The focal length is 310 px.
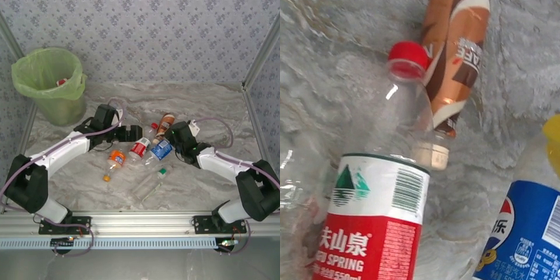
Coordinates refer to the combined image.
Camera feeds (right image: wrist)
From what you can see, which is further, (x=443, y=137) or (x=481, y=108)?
(x=481, y=108)

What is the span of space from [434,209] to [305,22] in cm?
19.2

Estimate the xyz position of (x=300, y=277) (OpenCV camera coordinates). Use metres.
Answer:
(-0.083, 0.095, 0.204)

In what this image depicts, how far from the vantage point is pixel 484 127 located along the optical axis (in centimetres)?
33.7

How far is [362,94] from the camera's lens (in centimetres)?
25.9

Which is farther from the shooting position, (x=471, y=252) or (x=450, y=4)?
(x=471, y=252)

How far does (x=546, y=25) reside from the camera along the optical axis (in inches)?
17.73

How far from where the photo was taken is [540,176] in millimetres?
217

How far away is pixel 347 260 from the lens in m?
0.18

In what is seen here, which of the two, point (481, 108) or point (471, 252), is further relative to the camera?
point (481, 108)

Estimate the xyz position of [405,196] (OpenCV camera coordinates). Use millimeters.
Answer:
(-9, 37, 196)

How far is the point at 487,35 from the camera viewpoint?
1.215 feet

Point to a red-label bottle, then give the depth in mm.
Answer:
[368,233], 180 mm

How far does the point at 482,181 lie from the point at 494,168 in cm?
2.5

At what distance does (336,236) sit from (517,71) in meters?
0.31

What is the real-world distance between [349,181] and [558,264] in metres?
0.14

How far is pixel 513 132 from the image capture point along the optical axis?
1.191 feet

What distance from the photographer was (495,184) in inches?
12.97
